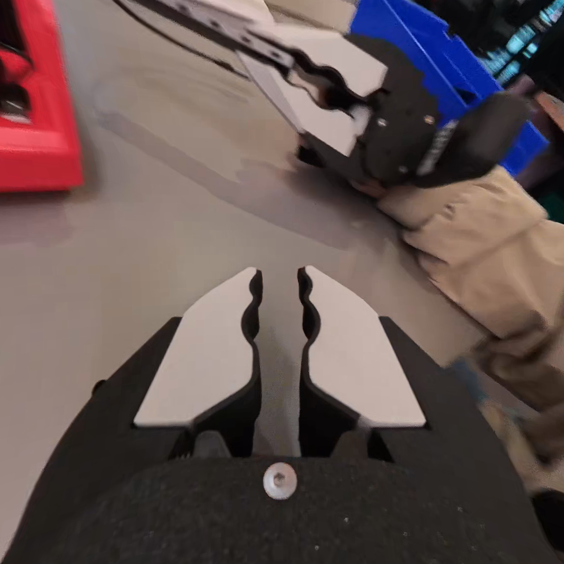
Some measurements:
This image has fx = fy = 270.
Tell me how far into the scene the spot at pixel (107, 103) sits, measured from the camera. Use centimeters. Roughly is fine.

24

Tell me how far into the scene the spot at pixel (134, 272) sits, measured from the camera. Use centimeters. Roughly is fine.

18

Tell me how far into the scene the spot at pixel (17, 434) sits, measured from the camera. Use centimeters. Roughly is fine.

13

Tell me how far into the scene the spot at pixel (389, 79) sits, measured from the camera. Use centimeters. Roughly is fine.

21

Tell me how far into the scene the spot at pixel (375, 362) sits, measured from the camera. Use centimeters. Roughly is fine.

8

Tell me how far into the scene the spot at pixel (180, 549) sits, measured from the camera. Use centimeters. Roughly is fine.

4

